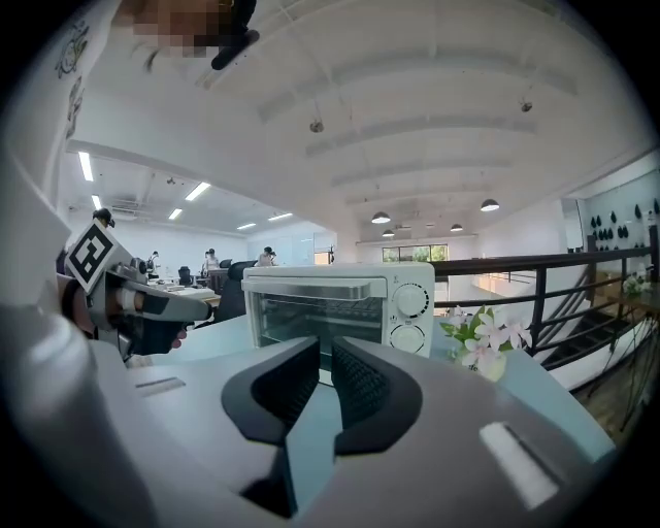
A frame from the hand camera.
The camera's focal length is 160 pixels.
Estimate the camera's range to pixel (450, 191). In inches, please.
157.0 inches
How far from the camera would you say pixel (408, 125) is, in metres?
2.326 metres
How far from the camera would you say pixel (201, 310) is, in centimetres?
14.6 centimetres
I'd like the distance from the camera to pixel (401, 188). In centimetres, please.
434.7 centimetres
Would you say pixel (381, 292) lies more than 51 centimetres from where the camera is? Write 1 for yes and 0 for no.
0
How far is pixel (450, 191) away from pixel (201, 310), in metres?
6.010 metres
